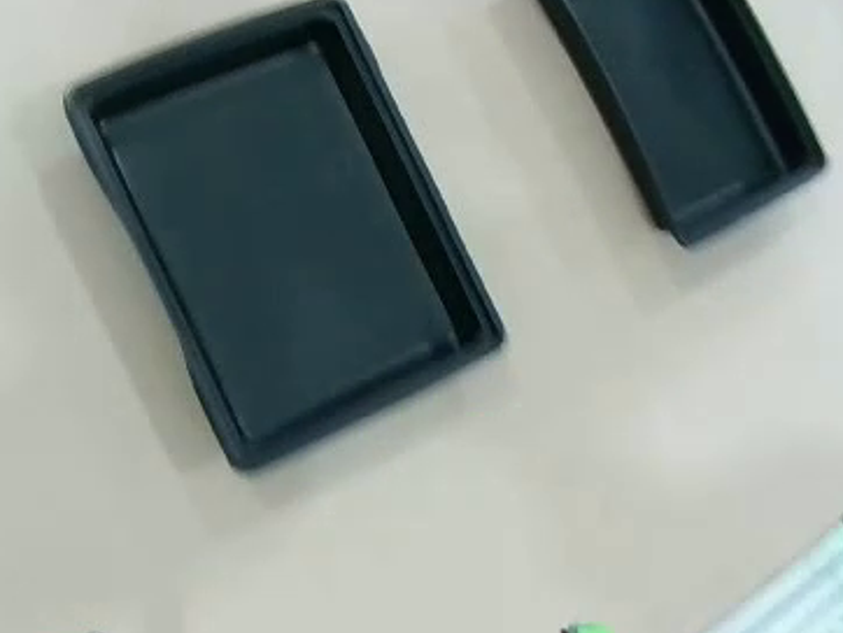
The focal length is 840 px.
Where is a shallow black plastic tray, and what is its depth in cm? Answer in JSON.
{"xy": [254, 159], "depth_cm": 38.3}
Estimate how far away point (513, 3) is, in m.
0.422
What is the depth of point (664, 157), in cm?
43.9
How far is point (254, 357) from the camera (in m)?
0.380
